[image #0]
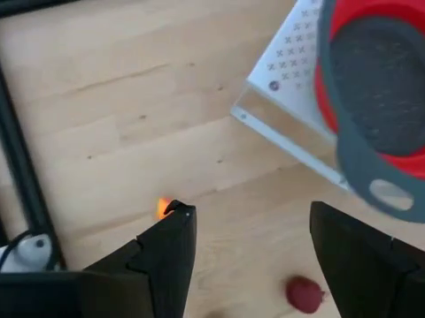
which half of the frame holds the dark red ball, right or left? right
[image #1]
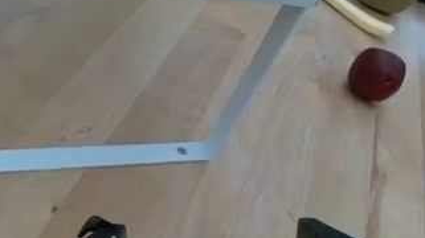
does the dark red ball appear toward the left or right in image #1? right
